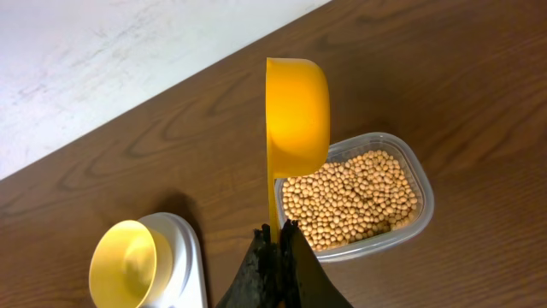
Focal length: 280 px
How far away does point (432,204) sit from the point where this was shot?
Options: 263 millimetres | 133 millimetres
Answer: 263 millimetres
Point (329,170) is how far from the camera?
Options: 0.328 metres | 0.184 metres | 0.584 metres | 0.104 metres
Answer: 0.328 metres
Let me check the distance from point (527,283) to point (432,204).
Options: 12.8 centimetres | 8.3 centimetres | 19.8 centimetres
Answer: 12.8 centimetres
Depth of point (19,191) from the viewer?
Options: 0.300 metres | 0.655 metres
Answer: 0.655 metres
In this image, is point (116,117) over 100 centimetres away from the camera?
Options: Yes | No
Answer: No
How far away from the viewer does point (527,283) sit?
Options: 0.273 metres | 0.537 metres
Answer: 0.273 metres
